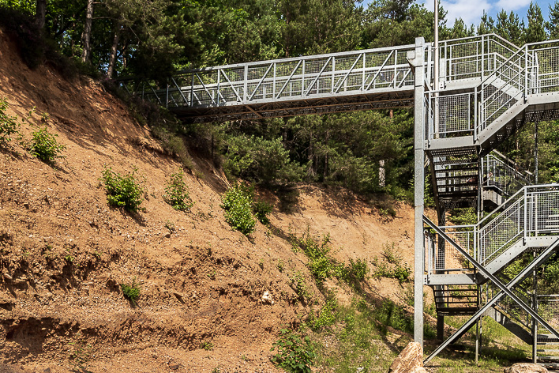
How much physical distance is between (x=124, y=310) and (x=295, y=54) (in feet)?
78.2

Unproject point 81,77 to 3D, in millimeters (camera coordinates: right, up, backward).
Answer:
(-6469, 3580, -17925)

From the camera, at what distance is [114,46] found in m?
22.7

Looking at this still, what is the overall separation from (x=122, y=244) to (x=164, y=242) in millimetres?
1359

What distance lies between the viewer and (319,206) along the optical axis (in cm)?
2859

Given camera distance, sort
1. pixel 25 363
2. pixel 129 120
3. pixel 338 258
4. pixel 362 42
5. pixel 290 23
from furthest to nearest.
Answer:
pixel 362 42 → pixel 290 23 → pixel 338 258 → pixel 129 120 → pixel 25 363

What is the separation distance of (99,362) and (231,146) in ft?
51.2

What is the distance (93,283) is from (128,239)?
1776 mm

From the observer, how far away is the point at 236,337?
45.4 ft

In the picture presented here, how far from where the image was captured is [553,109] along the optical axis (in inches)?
627

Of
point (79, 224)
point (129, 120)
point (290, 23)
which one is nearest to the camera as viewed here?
point (79, 224)

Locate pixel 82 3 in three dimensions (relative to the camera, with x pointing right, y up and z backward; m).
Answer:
(-9.85, 9.15, -27.34)

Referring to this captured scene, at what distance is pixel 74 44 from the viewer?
96.2 feet

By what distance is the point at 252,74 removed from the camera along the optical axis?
21.0 meters

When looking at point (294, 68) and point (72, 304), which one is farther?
point (294, 68)

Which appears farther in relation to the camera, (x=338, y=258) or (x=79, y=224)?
(x=338, y=258)

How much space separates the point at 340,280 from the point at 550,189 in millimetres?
9734

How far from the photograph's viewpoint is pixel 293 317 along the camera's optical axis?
52.9 feet

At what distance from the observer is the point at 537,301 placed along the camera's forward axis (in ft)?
60.2

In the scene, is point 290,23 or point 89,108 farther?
point 290,23

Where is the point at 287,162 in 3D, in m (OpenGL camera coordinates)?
(0.37, 1.19, -26.84)

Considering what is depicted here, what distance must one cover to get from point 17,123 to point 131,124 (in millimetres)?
5186

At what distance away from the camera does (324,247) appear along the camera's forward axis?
23.6 meters
